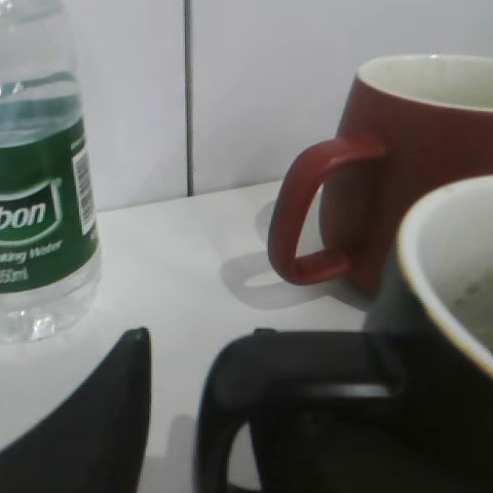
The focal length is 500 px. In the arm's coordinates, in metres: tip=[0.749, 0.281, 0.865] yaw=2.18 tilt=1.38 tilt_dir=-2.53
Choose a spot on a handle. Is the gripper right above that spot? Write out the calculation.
Handle: at (219, 411)
Going straight down, the gripper lands at: (200, 484)
Offset right in the image ≈ 0.003 m
Offset up in the image ≈ -0.028 m (measured in the arm's xy plane; from this camera angle, the point appears above the landing spot)
Image right, in the arm's axes = (cos(yaw), sin(yaw)) = (cos(2.18), sin(2.18)) = (-0.572, 0.820)
Image up, in the arm's axes = (-sin(yaw), cos(yaw)) = (-0.820, -0.572)
Move = offset right × image right + offset up × image up = 0.003 × (-0.572, 0.820) + (-0.028) × (-0.820, -0.572) = (0.021, 0.018) m
Goal = tip + move = (0.749, 0.281) + (0.021, 0.018) = (0.770, 0.299) m
Distance to move = √(0.021² + 0.018²) = 0.028 m
Lined up (within 0.02 m)? 0.028 ≥ 0.02, so no
